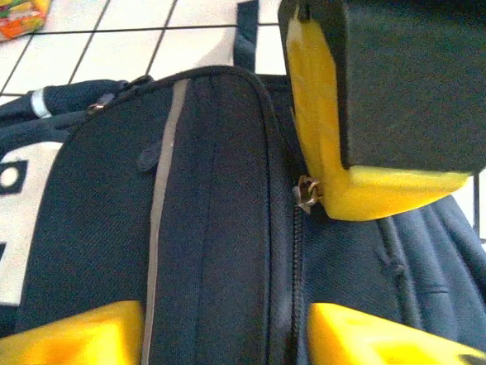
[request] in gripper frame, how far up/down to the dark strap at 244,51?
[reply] 6.1 centimeters up
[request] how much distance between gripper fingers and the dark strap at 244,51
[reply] About 28.8 centimeters
